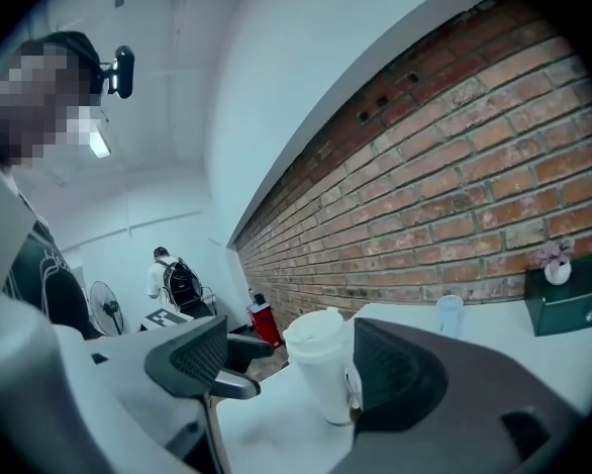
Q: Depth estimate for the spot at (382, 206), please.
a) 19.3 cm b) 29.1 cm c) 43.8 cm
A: c
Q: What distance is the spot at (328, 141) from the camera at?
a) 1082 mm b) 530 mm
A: b
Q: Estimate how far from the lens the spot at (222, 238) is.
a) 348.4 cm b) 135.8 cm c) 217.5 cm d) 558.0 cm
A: c
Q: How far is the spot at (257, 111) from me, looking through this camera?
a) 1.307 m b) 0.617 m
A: b
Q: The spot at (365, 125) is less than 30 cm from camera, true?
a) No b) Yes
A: a
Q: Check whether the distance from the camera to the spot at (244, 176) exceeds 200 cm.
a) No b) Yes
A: a
